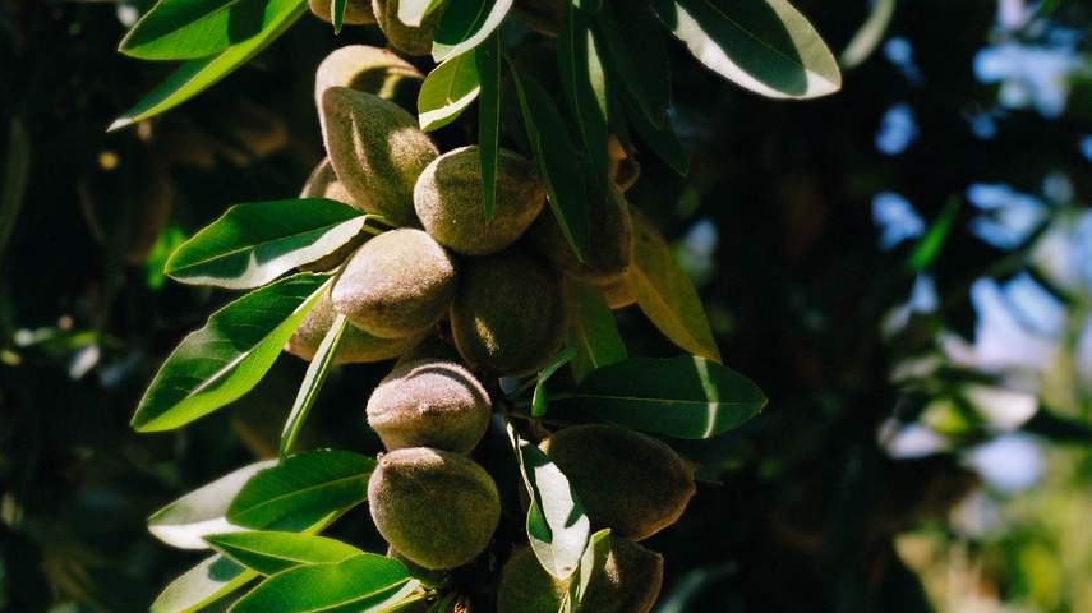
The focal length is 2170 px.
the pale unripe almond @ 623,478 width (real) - 2.7 cm
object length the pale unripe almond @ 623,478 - 3.8 cm
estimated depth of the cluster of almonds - 52.6 cm
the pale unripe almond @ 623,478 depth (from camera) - 53.9 cm
